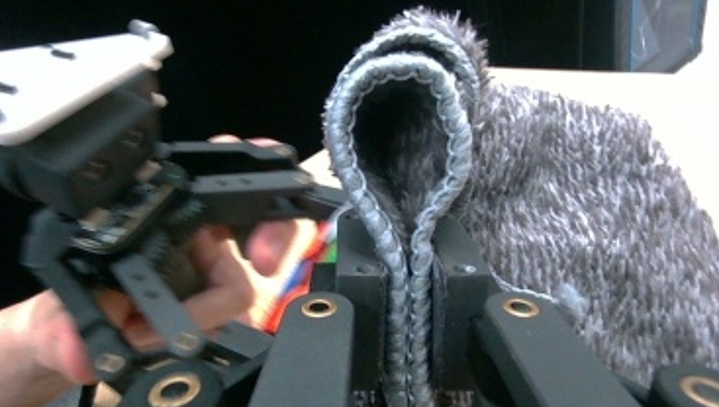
direct distance the surface at (529, 57)–the surface at (120, 210) (inches)	58
depth at the surface at (198, 255) (inches)	8
the surface at (120, 210) observed depth (inches)	6
